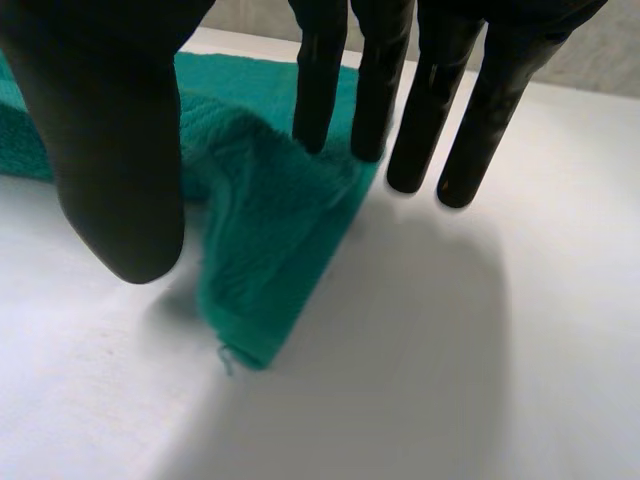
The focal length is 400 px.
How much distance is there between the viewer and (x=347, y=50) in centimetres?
61.6

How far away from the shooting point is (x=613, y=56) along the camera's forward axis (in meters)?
0.535

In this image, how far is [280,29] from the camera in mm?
633
